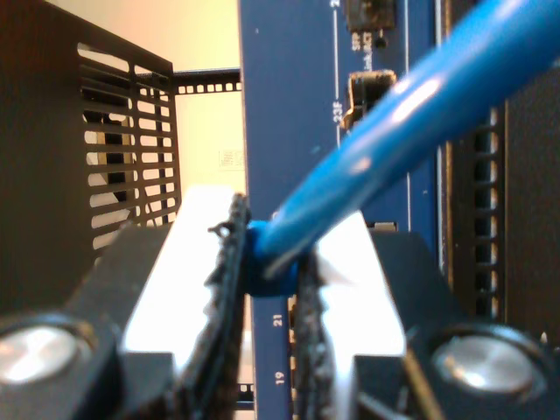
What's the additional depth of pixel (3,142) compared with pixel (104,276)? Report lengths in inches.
8.7 in
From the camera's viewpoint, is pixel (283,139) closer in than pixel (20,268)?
Yes
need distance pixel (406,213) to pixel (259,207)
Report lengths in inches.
1.5 in
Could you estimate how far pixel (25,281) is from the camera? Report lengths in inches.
12.3 in
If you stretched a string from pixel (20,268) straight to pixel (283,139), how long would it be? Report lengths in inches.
9.4 in
